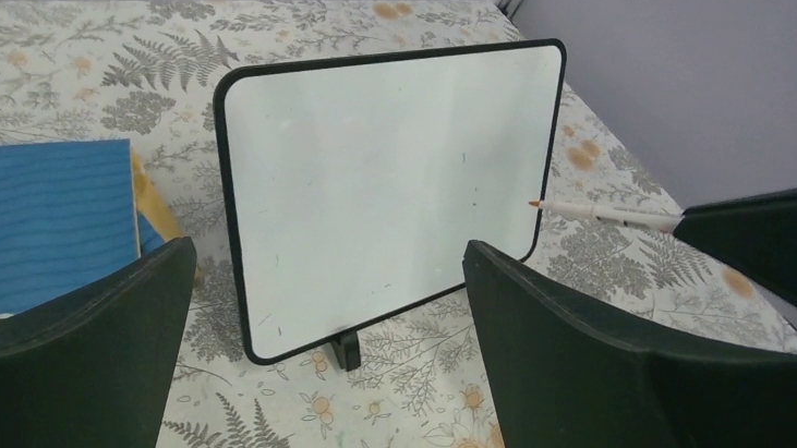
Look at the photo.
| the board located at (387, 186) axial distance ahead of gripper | 14 centimetres |
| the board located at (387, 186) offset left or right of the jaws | 4 centimetres right |
